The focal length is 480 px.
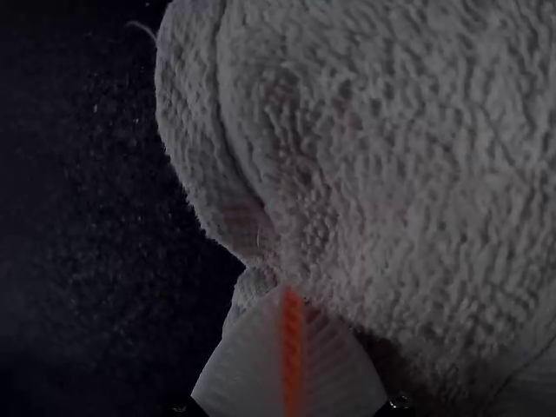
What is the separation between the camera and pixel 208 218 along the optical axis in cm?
13.6

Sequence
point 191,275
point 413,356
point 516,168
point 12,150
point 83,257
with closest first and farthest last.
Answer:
1. point 516,168
2. point 413,356
3. point 191,275
4. point 83,257
5. point 12,150

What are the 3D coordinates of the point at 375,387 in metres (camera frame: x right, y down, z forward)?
(0.022, 0.040, 0.106)

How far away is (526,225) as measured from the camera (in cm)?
9.3

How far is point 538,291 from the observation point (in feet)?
0.308

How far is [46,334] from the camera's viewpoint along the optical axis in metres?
0.233

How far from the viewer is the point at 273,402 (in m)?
0.096

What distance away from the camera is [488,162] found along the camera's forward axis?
96 mm

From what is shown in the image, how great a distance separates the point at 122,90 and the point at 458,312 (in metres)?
0.130

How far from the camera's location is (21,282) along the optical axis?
0.811 feet

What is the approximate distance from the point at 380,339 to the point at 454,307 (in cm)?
2.2

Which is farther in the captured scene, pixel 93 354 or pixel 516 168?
pixel 93 354

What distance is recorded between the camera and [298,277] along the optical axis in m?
0.125

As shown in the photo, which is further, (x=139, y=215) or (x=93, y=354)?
(x=93, y=354)

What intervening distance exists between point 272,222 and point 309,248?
12 millimetres

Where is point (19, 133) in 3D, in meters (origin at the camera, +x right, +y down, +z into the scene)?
(-0.147, -0.047, 0.224)

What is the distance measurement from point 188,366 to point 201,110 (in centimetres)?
8.5

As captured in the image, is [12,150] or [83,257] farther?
[12,150]

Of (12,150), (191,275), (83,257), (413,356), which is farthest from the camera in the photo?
(12,150)

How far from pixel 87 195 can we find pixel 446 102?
0.142m

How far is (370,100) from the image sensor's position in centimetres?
10.7

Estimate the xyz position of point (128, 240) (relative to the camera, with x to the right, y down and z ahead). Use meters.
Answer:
(-0.056, 0.008, 0.165)

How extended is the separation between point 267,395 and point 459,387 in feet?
0.165
